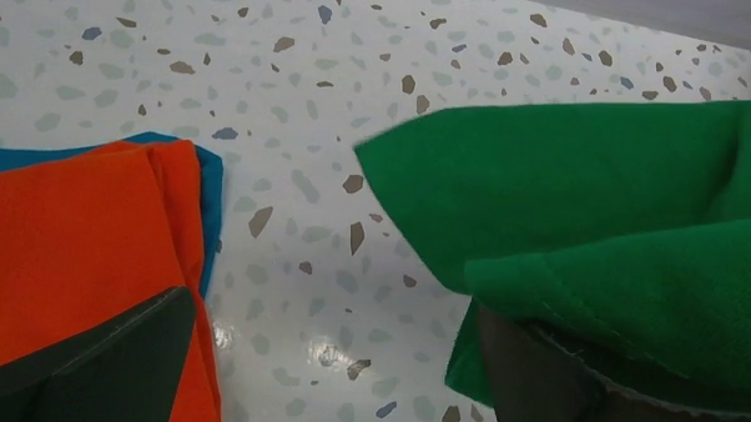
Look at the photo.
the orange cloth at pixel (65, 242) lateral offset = 17.2 cm to the left
